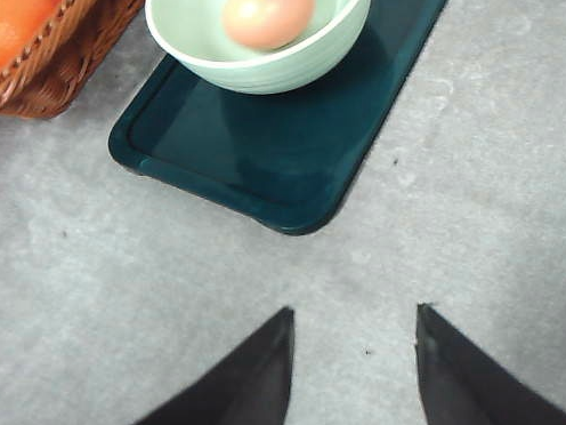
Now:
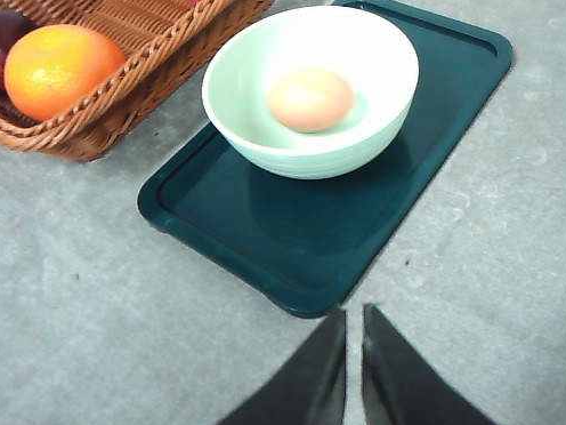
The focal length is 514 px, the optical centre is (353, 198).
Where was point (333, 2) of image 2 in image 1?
out of view
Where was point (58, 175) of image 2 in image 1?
[26, 136]
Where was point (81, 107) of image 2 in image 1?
[24, 57]
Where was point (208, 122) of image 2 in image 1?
[164, 53]
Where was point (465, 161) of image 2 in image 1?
[443, 45]
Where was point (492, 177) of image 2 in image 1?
[474, 57]
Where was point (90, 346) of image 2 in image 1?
[91, 298]
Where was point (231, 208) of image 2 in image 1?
[205, 138]
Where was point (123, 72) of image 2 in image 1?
[61, 11]
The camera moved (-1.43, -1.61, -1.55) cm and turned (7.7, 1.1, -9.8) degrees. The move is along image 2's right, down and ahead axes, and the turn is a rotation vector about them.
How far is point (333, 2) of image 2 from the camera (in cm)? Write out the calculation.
In image 1: out of view, so can't triangulate
Depth ≈ 45.7 cm
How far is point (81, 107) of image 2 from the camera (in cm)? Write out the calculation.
In image 1: (24, 57)
Lens distortion: small
Without the rotation = (24, 57) rotated by (-7.7, -1.1, 9.8) degrees = (44, 75)
Shift in x = 44 - 81 = -37 px
Pixels from centre = 44 - 353 = -309 px
Depth = (focal length × move right - pixels from centre × move ahead) / shift = (514 × (-1.43) - (-309) × (-1.55)) / (-37) = (-735.02 - 478.95) / (-37) = -1213.97 / (-37) = 32.8 cm
